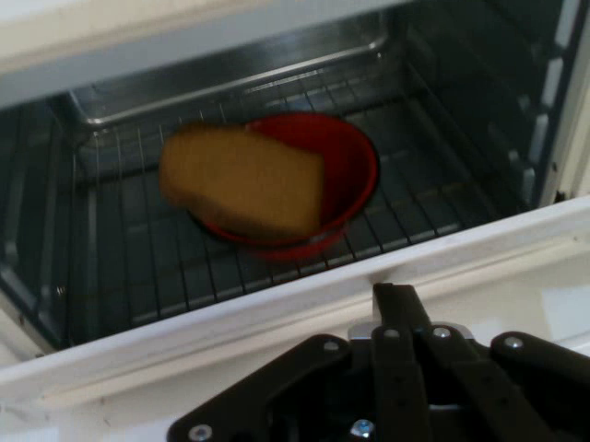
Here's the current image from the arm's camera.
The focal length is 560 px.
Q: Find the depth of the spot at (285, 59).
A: I'd estimate 56.7 centimetres.
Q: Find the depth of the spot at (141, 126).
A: I'd estimate 55.5 centimetres.
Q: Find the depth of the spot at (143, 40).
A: I'd estimate 23.6 centimetres.
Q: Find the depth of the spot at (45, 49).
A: I'd estimate 23.0 centimetres.
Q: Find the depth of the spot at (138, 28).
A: I'd estimate 23.3 centimetres.
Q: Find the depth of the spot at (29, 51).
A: I'd estimate 22.9 centimetres.
